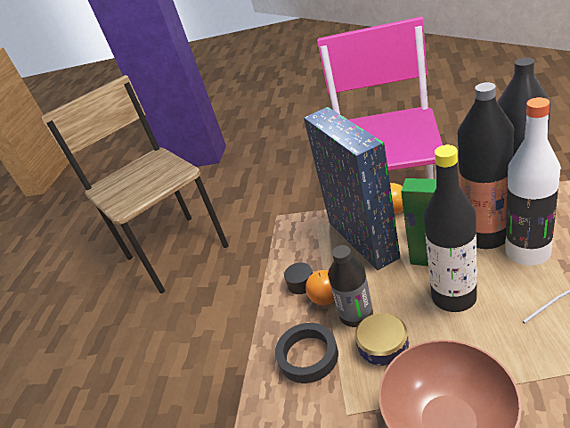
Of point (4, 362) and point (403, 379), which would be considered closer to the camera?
point (403, 379)

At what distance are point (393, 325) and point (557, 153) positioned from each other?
2059mm

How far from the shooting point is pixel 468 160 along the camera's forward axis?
0.842 meters

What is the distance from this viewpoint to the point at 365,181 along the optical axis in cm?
84.4

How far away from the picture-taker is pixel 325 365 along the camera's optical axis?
80.4 cm

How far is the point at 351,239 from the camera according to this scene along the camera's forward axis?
1026 mm

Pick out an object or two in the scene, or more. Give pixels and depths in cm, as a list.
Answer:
- bottle (532, 191): 79.3 cm

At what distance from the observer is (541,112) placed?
73.1 cm

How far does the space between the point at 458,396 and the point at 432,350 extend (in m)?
0.072

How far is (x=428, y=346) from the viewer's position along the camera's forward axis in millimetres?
745

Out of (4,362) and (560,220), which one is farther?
(4,362)

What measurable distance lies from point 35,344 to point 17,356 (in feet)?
0.278

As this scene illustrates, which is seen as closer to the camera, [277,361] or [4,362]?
[277,361]

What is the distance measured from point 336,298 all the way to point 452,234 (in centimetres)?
22.5

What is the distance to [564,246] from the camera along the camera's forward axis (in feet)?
2.973

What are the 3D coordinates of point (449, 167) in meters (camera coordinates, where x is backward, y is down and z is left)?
(-0.699, -0.065, -0.229)

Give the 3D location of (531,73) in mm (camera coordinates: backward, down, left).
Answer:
(-822, -230, -404)

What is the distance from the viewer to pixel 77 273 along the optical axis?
8.682 ft
